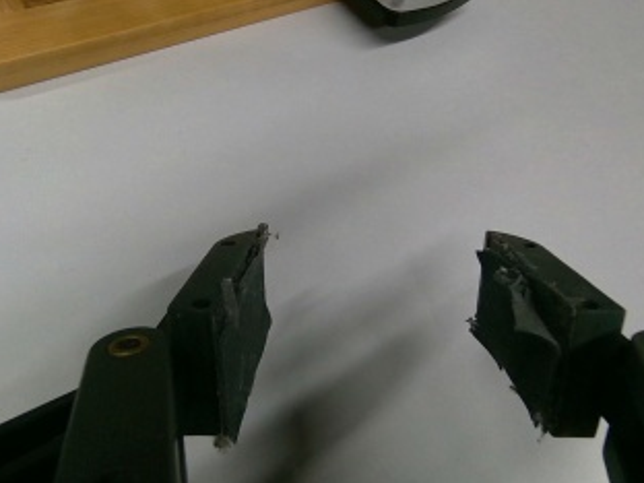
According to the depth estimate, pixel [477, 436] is 11 cm from the camera.
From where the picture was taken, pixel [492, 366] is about 12 cm away.
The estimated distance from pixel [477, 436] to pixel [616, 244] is 9 cm.
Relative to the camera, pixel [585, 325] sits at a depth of 7 cm.
